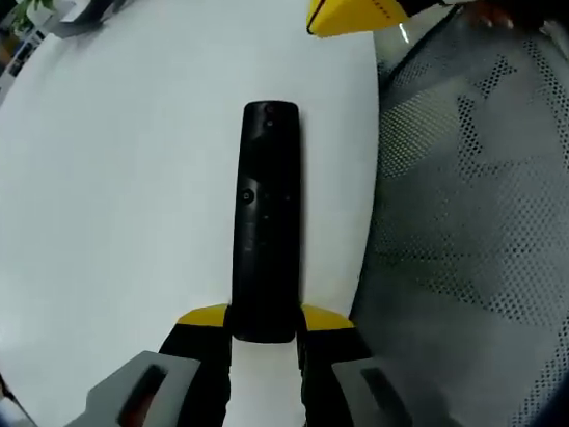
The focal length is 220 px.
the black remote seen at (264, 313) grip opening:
1.3 inches
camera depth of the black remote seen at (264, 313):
4.0 inches
